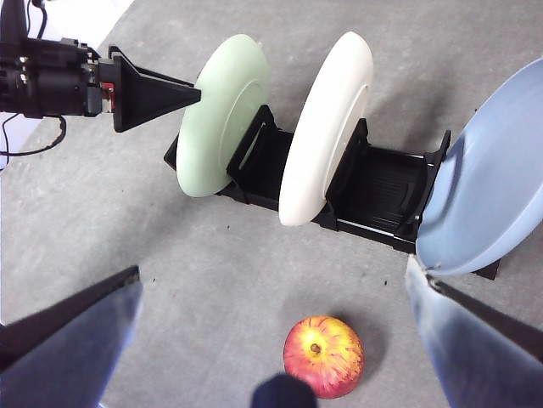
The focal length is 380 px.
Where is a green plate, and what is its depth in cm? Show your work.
Location: (232, 80)
Edges: (186, 192), (253, 40)
Size in pixels = sqrt((253 - 186)^2 + (192 - 40)^2) = 166 px
Real size: about 18.4 cm
Depth = focal length * real size / size in pixels = 380 * 18.4 / 166 = 42.1 cm
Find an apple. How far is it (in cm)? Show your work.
Location: (323, 353)
Edges: (305, 381), (348, 325)
Size in pixels = sqrt((348 - 305)^2 + (381 - 325)^2) = 71 px
Real size: about 6.1 cm
Depth = focal length * real size / size in pixels = 380 * 6.1 / 71 = 32.6 cm
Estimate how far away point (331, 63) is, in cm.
30.7
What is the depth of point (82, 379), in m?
0.085
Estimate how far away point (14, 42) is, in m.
0.287
